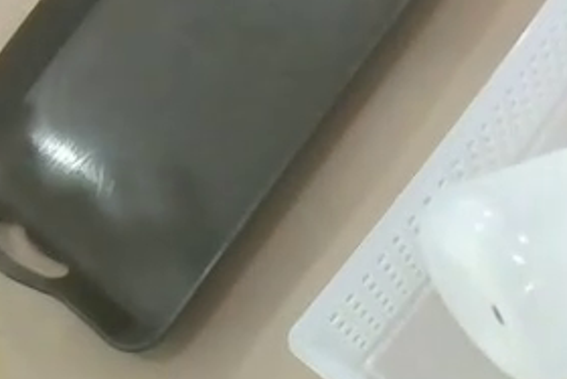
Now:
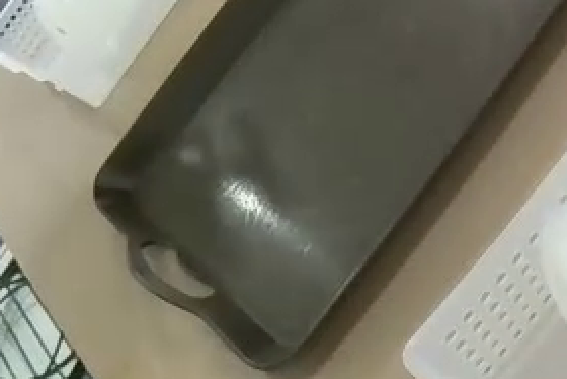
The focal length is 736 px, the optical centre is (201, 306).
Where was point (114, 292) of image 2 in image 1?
out of view
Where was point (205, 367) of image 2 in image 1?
[62, 350]
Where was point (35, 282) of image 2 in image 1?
out of view
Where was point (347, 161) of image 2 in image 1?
[202, 133]
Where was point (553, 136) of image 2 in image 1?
[419, 111]
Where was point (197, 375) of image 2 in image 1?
[54, 358]
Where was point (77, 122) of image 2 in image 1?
out of view
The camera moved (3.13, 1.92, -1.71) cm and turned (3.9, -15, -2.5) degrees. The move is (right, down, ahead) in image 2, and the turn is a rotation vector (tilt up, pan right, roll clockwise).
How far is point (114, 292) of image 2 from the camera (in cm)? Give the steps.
Same point in image 1: out of view, so can't triangulate
Depth by eye ≈ 60.1 cm
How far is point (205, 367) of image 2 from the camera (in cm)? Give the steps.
Same point in image 1: (62, 350)
Lens distortion: small
Corrected for the turn = (62, 350) rotated by (-3.9, 15, 2.5) degrees = (253, 398)
Disparity in x = 253 - 205 = 48 px
Pixels from centre = 253 - 201 = 52 px
Depth = (focal length × move right - pixels from centre × move ahead) / disparity = (736 × 3.13 - 52 × (-1.71)) / 48 = (2303.68 - (-88.92)) / 48 = 2392.6 / 48 = 49.8 cm
